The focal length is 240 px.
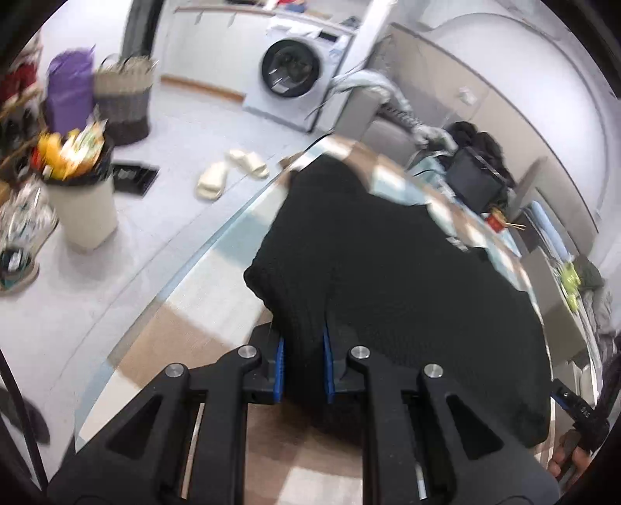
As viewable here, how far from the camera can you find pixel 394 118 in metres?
1.43

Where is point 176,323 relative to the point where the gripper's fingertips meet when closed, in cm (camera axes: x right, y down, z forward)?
(-9.8, 2.4, 2.9)

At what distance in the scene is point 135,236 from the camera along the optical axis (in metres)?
0.69

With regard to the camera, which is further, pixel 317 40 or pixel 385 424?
pixel 317 40

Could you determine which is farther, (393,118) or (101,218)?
(393,118)

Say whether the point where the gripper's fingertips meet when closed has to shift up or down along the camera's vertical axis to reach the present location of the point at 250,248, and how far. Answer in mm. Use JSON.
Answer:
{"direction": "up", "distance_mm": 34}

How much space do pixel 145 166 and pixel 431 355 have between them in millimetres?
1203

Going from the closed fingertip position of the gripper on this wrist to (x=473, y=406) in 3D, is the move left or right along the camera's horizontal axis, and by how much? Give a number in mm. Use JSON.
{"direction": "right", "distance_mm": 49}

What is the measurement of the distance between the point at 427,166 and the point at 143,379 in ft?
4.65

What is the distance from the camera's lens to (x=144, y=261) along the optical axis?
0.65 m

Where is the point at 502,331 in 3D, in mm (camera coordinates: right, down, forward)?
(235, 101, 198)

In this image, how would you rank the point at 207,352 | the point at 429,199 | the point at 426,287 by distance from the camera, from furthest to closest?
the point at 429,199
the point at 426,287
the point at 207,352

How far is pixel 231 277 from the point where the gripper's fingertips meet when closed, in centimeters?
10.6

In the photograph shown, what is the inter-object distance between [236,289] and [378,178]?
377 mm

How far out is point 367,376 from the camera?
2.54 inches

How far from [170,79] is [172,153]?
1.66 m

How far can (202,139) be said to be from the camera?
1221 millimetres

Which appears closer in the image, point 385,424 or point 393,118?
point 385,424

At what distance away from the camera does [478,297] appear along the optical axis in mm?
221

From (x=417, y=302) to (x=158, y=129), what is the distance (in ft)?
5.31

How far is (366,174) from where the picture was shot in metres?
0.46

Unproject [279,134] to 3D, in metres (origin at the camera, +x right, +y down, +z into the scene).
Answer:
(-0.179, -0.790, 1.560)

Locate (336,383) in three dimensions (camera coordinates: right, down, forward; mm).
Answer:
(10, 41, 64)

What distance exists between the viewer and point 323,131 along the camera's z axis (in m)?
1.71

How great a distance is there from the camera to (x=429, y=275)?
0.22m

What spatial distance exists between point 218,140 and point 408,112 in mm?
1329

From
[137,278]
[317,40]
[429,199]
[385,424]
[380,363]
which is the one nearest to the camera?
[385,424]
